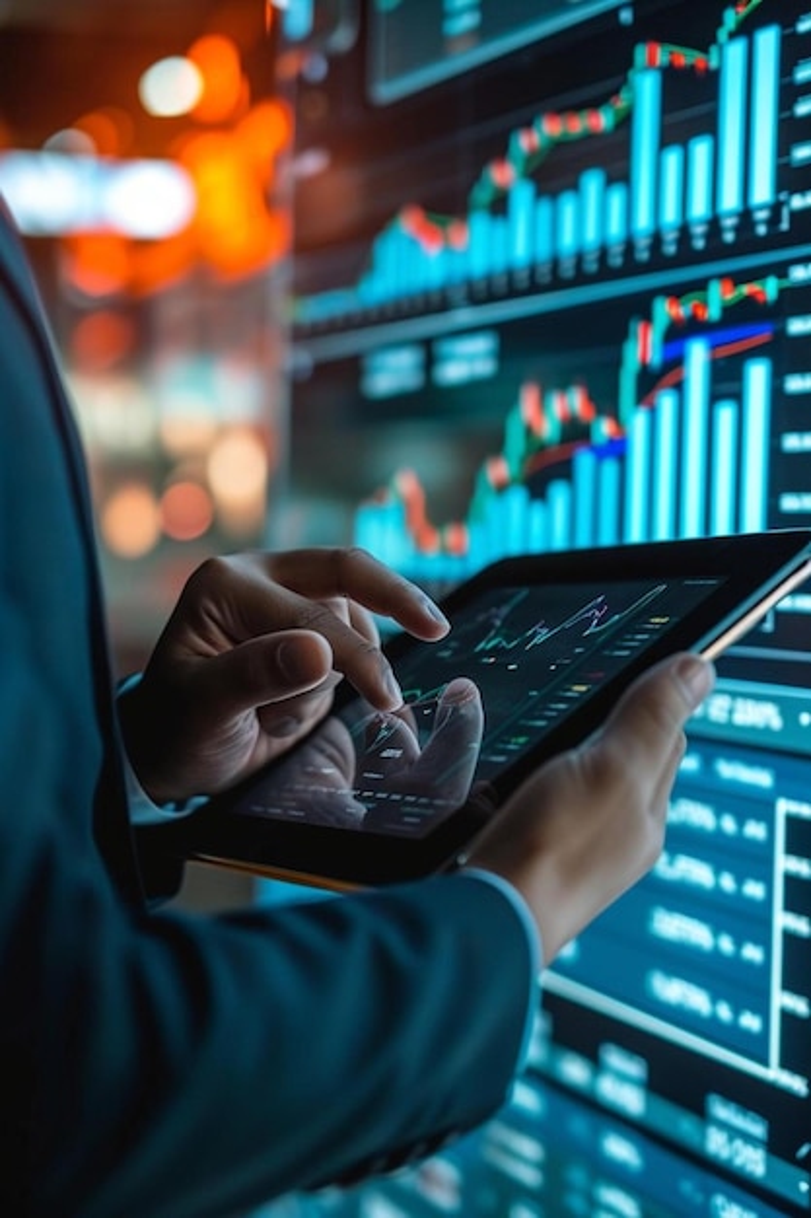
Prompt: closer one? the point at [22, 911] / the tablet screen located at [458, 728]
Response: The point at [22, 911].

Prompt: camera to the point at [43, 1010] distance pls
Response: 76.7 centimetres.

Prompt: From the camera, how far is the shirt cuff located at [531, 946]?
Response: 82.4 centimetres.

